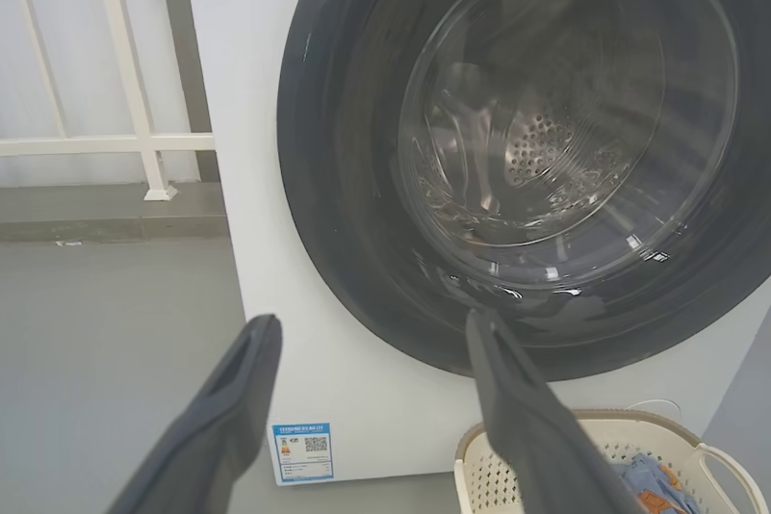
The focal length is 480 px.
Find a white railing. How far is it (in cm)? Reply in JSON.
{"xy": [141, 142], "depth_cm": 108.7}
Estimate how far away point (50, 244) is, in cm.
111.7
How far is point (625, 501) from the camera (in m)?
0.063
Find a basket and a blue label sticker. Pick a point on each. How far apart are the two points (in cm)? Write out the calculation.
Basket: pixel (625, 431), depth ≈ 55.8 cm
Blue label sticker: pixel (304, 438), depth ≈ 53.4 cm
Offset in the image plane ≈ 37.5 cm
Depth offset = 55.8 − 53.4 = 2.4 cm
Total distance = √(offset in the image plane² + depth offset²) = √(37.5² + 2.4²) = 37.6 cm
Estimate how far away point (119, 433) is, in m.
0.663
